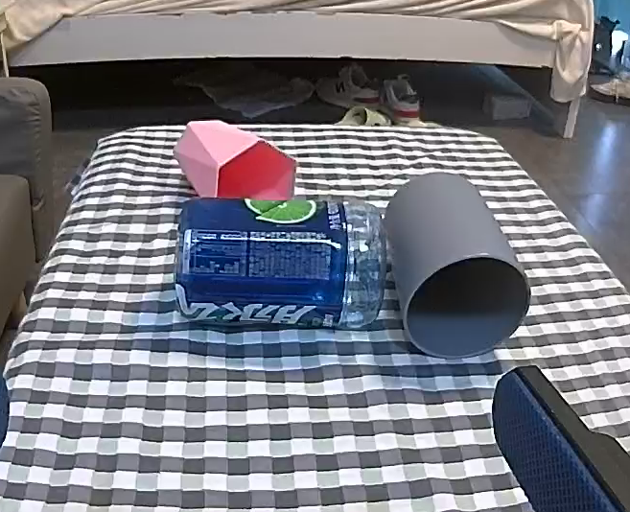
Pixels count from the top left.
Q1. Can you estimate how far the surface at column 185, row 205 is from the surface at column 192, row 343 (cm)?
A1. Approximately 7.6 centimetres.

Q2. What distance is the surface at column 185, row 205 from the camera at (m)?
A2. Approximately 0.313 metres.

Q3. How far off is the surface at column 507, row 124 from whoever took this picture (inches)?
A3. Approximately 78.4 inches.

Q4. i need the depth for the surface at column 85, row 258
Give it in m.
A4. Approximately 0.371 metres.

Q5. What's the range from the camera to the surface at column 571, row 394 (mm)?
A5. Approximately 304 millimetres.

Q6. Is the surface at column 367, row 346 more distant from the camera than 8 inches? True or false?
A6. True.

